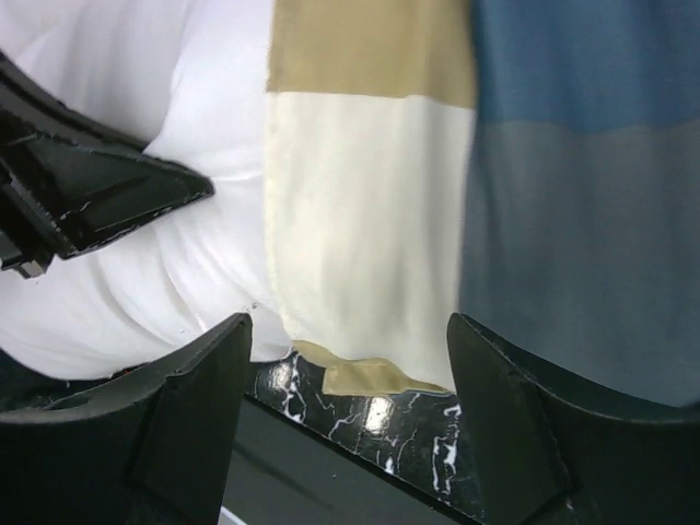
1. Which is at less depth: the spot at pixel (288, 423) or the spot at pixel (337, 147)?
spot at pixel (337, 147)
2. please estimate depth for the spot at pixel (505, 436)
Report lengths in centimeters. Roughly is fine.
9
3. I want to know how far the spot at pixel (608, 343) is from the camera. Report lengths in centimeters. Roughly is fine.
18
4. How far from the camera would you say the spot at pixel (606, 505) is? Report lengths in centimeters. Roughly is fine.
6
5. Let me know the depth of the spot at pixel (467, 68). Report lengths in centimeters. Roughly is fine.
16
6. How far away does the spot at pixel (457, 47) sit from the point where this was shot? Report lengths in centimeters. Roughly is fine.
15
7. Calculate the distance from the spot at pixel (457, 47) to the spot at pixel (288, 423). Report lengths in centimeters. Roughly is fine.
36
